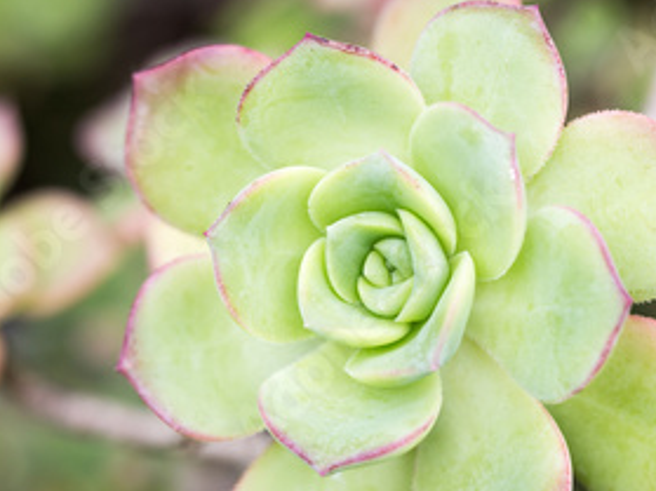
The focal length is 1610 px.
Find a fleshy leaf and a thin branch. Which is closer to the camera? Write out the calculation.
Fleshy leaf: pixel (487, 480), depth ≈ 23.2 cm
Thin branch: pixel (118, 421), depth ≈ 32.3 cm
Depths: 23.2 < 32.3
Answer: fleshy leaf
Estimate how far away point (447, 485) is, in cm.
23.6
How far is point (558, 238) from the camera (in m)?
0.224
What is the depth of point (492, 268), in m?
0.231
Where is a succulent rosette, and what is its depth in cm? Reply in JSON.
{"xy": [422, 297], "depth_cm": 23.1}
